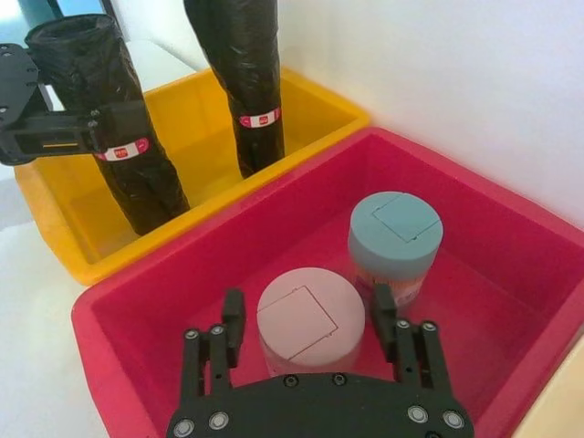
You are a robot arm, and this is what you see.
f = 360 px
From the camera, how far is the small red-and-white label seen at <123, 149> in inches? 9.2 inches
